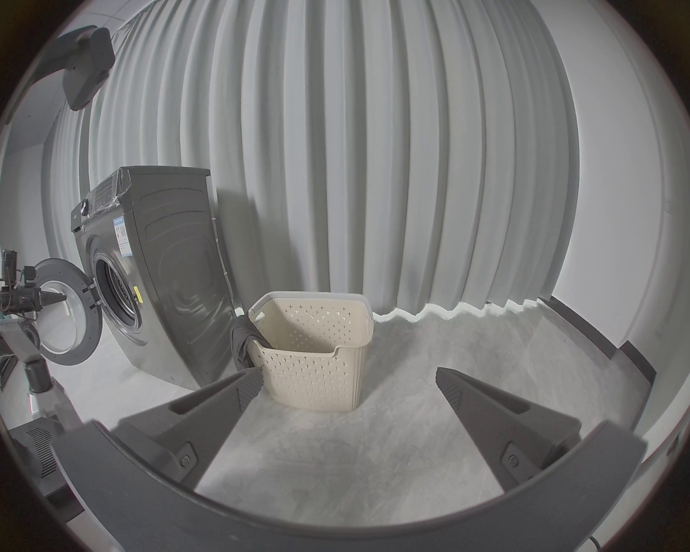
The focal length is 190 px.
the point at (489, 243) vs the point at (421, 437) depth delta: 42 centimeters
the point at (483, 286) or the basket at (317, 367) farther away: the point at (483, 286)
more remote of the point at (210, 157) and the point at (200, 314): the point at (210, 157)
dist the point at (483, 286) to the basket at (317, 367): 110 centimeters
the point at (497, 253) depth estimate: 89 centimeters
